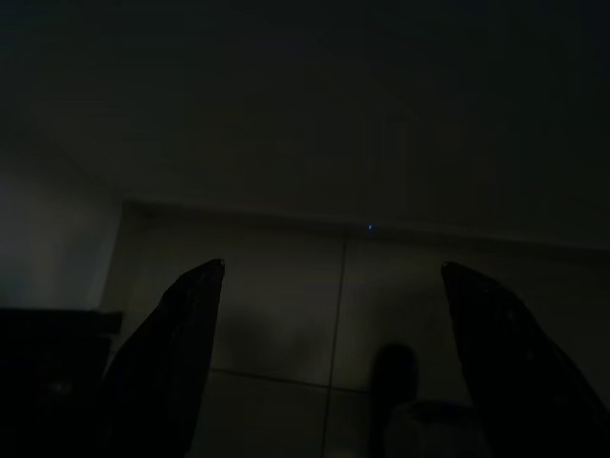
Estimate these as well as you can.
As the crow flies, the surface at (x=345, y=259) to the surface at (x=126, y=247) is 39.0 cm.
Between the surface at (x=347, y=326) and the surface at (x=206, y=289), the one that lies farther from the camera is the surface at (x=347, y=326).
The distance from the camera to the surface at (x=126, y=247) is 67.7 cm.
The distance from the camera to the surface at (x=108, y=298) comes out to 64.1 cm.
Measured from the camera, the surface at (x=343, y=250) is 68.1 cm away.
